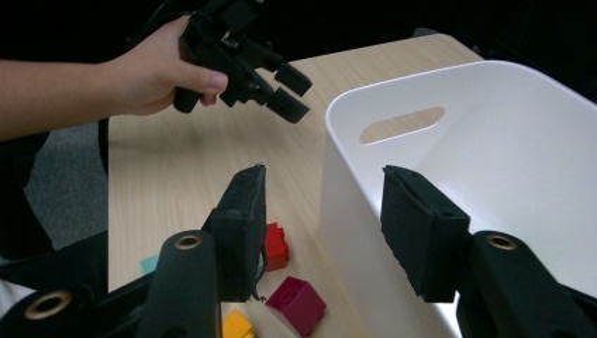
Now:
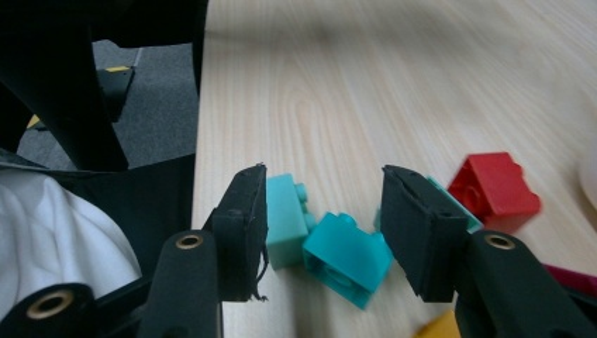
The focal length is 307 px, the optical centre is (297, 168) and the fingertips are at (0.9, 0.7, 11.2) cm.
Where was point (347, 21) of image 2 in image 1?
[211, 126]
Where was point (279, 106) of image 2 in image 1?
[164, 198]
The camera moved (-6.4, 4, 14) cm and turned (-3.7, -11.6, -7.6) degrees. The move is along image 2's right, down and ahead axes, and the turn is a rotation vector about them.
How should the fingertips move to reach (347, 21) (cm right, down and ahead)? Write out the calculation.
Match in image 1: (211, 126)
Lens distortion: small
Corrected for the turn = (211, 126) rotated by (3.7, 11.6, 7.6) degrees = (282, 101)
Shift in y = 101 - 21 = 80 px
Pixels from centre = 101 - 168 = -67 px
Depth = (focal length * move down - pixels from centre * move ahead) / shift = (307 * 4 - (-67) * 14) / 80 = (1228 - (-938)) / 80 = 2166 / 80 = 27.1 cm
Right of the camera = (x - centre x) * depth / focal length = (347 - 297) * 27.1 / 307 = 4.4 cm
Down from the camera = (y - centre y) * depth / focal length = (21 - 168) * 27.1 / 307 = -13.0 cm
From the fingertips = (right, down, depth) - fingertips = (4.4, -13.0, 27.1) - (0.9, 0.7, 11.2) = (3.5, -13.7, 15.9) cm
Would closing now pinch that exact spot? no
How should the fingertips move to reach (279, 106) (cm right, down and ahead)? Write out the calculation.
Match in image 1: (164, 198)
Lens distortion: small
Corrected for the turn = (164, 198) rotated by (3.7, 11.6, 7.6) degrees = (232, 164)
Shift in y = 164 - 106 = 58 px
Pixels from centre = 164 - 168 = -4 px
Depth = (focal length * move down - pixels from centre * move ahead) / shift = (307 * 4 - (-4) * 14) / 58 = (1228 - (-56)) / 58 = 1284 / 58 = 22.1 cm
Right of the camera = (x - centre x) * depth / focal length = (279 - 297) * 22.1 / 307 = -1.3 cm
Down from the camera = (y - centre y) * depth / focal length = (106 - 168) * 22.1 / 307 = -4.5 cm
From the fingertips = (right, down, depth) - fingertips = (-1.3, -4.5, 22.1) - (0.9, 0.7, 11.2) = (-2.2, -5.2, 10.9) cm
Would closing now pinch that exact spot? no
